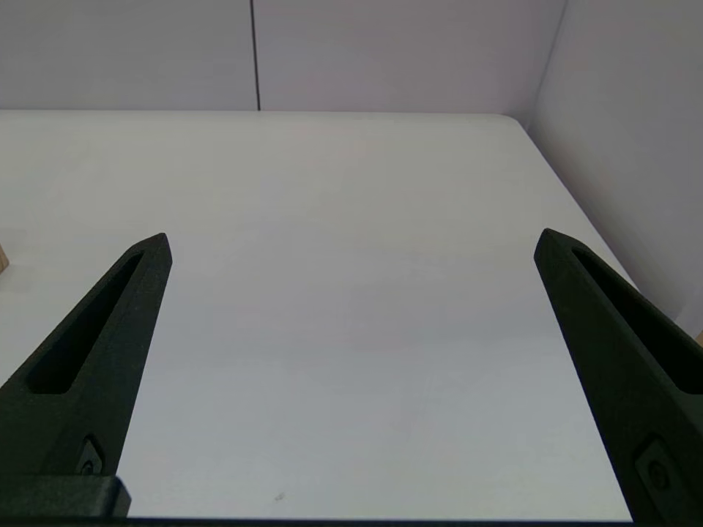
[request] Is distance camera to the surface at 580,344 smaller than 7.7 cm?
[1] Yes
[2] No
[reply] 2
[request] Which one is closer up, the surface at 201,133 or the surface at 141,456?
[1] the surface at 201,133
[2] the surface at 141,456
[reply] 2
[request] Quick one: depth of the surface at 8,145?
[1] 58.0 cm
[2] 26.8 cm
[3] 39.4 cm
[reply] 1
